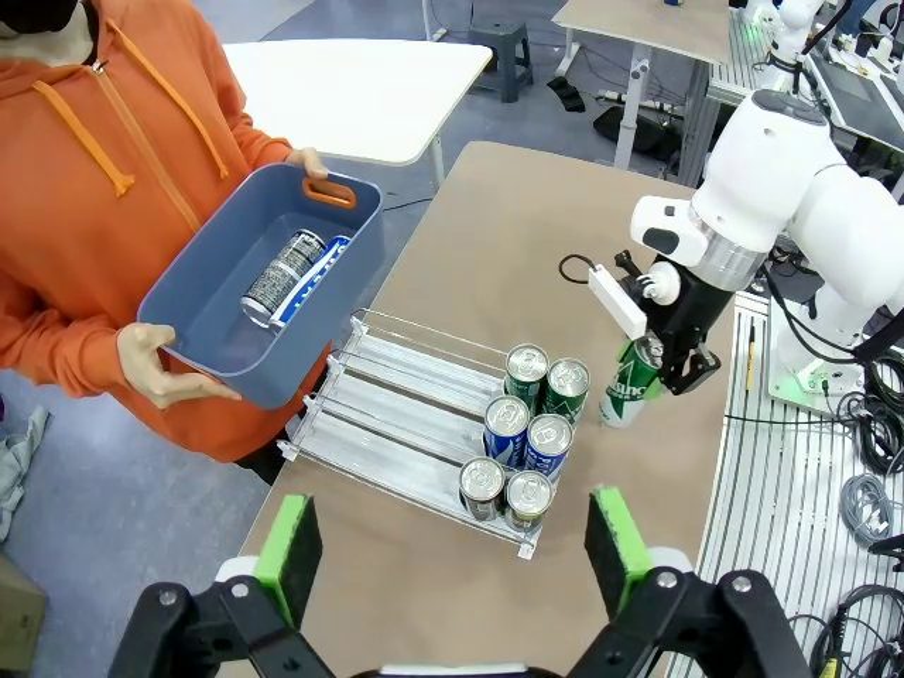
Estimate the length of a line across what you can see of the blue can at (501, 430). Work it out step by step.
Physical span ≈ 4.8 cm
Endpoints: (484, 428), (526, 434)
Span in pixels = √((526 − 484)² + (434 − 428)²) = 42 px
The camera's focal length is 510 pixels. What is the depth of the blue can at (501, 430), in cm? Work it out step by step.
Depth = focal length × physical span ÷ span in pixels = 510 × 4.8 ÷ 42 = 58.3 cm
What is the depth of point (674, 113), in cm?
251.6
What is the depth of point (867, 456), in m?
0.735
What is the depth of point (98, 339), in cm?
46.7
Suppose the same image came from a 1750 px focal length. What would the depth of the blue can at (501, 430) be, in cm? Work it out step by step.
Depth = focal length × physical span ÷ span in pixels = 1750 × 4.8 ÷ 42 = 200.0 cm
